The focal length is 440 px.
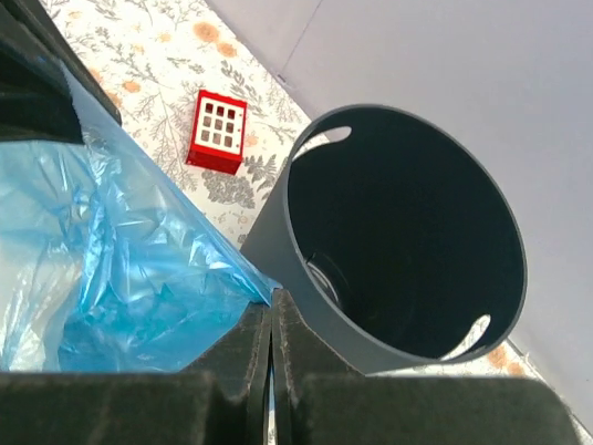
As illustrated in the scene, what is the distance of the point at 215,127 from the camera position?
20.91 inches

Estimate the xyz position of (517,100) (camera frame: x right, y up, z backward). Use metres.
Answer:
(0.232, 0.128, -0.472)

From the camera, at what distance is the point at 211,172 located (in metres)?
0.541

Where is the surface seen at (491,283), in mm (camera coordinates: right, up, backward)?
(149, -47, -335)

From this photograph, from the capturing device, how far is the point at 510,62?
0.458 metres

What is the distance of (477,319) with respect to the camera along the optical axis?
324 millimetres

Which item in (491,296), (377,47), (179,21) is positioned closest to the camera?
(491,296)

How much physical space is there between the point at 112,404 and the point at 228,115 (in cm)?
54.4

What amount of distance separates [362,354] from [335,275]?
0.250m

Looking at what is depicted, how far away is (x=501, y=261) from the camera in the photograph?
335mm

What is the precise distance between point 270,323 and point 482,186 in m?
0.293

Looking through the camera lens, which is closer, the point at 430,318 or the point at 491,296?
the point at 491,296

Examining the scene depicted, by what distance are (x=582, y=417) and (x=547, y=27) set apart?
0.520 meters

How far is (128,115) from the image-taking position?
1.737ft

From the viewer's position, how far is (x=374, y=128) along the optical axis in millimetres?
350

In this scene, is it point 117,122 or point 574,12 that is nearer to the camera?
point 117,122

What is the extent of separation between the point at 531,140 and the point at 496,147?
3.8 cm

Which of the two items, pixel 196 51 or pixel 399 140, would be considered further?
pixel 196 51

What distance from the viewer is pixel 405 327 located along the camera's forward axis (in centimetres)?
40.1

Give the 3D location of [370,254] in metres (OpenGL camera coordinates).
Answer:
(0.077, -0.034, -0.463)

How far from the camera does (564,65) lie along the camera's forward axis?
16.93 inches

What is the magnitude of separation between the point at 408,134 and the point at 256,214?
0.238 m

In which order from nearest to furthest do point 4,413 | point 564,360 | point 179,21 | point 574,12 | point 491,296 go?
1. point 4,413
2. point 491,296
3. point 574,12
4. point 564,360
5. point 179,21
